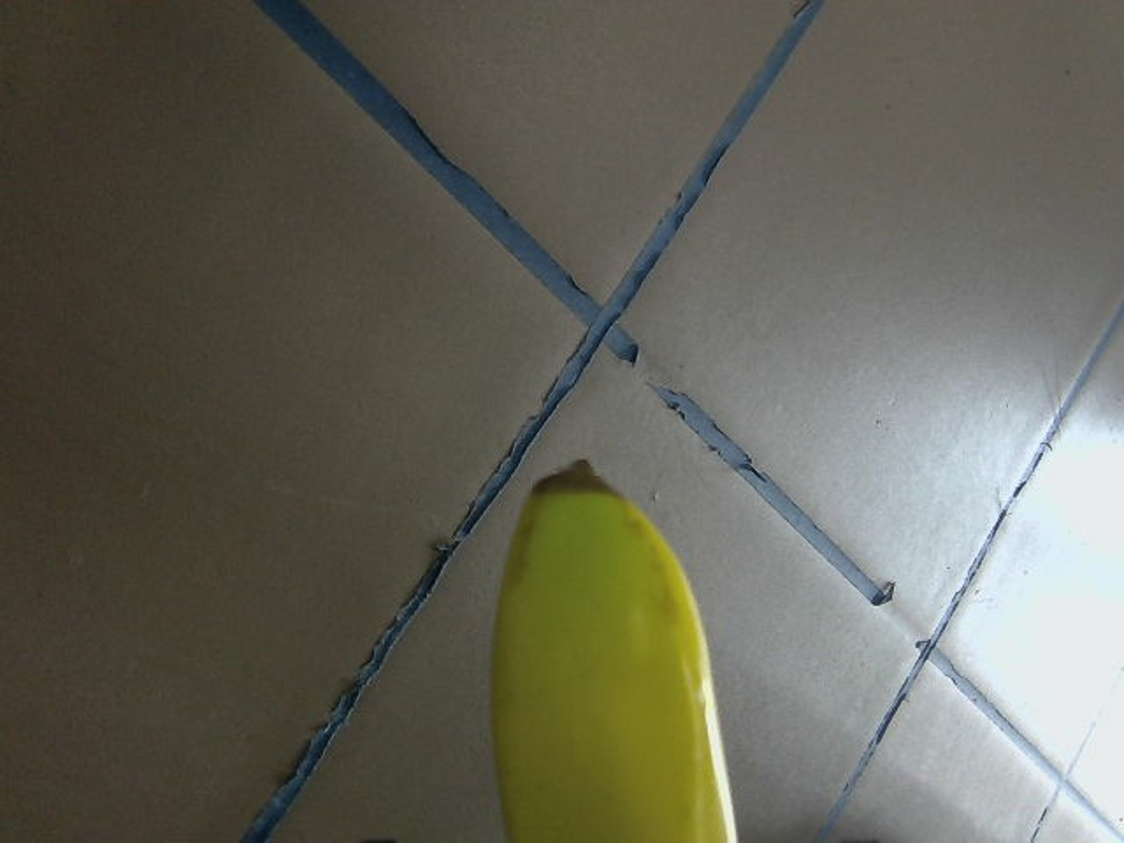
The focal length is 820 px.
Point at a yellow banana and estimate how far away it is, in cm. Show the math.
Location: (603, 692)
Edges: (494, 672), (705, 645)
Apparent span = √((705 - 494)² + (672 - 645)²) = 213 px
Physical span ≈ 3.3 cm
Depth = focal length · physical span / apparent span = 820 · 3.3 / 213 = 12.7 cm
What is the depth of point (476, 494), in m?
0.323
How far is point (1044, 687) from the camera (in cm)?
72.2
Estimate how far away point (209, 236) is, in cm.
24.4
